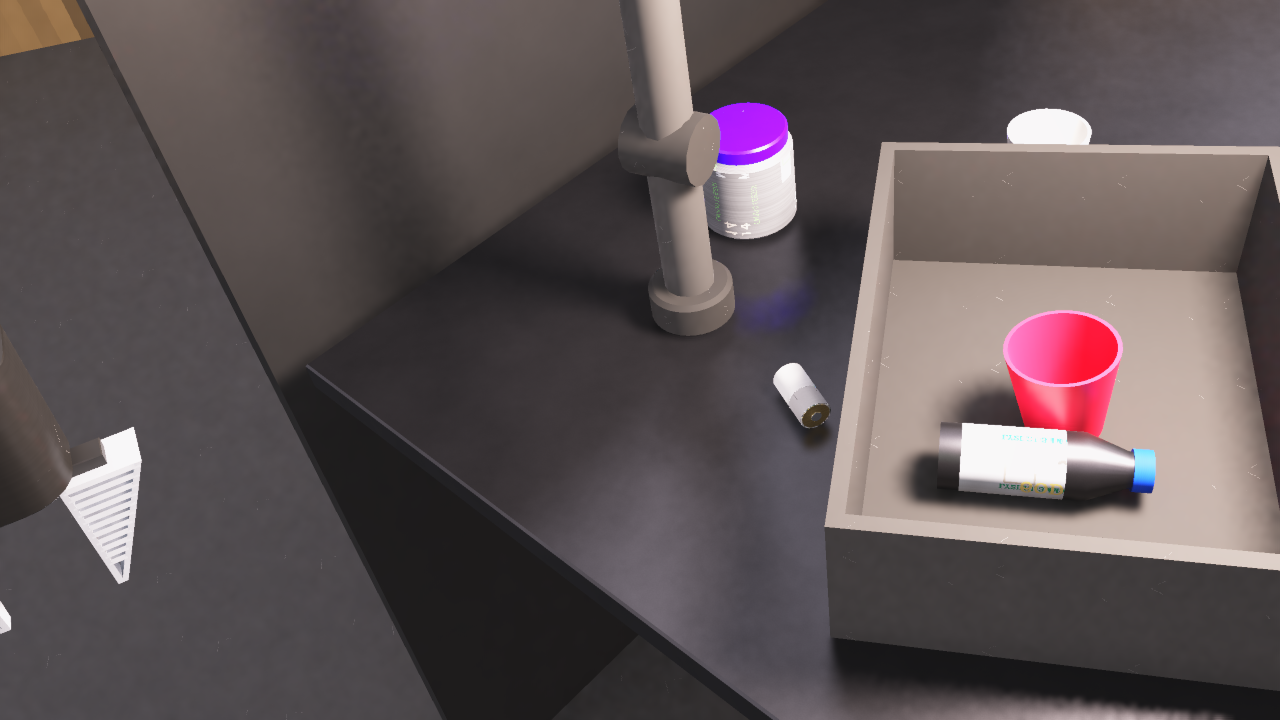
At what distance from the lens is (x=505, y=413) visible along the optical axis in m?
0.980

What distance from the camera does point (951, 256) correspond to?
1.028 meters

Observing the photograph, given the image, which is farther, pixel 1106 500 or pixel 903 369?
pixel 903 369

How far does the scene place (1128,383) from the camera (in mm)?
904

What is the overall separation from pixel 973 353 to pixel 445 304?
1.555 ft

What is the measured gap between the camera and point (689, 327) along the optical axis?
1004mm

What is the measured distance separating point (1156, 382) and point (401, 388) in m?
0.613

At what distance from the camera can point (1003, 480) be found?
32.20 inches

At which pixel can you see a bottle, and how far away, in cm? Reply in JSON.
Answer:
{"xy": [1038, 463], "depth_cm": 80.9}

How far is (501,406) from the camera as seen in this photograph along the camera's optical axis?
3.238ft

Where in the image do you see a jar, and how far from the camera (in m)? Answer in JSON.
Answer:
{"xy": [751, 173], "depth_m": 1.040}

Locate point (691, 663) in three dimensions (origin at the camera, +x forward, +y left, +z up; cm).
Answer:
(79.8, -3.5, -20.6)

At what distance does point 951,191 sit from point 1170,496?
0.304 metres

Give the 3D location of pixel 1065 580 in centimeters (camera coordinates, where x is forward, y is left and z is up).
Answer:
(68.8, -24.8, -12.9)

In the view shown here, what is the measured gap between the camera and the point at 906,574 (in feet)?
2.358

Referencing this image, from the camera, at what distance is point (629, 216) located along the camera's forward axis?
115.1 cm

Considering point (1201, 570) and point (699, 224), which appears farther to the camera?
point (699, 224)

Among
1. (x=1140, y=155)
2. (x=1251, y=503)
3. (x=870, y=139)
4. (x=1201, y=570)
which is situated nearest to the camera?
(x=1201, y=570)

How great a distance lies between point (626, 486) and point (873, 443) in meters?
0.191
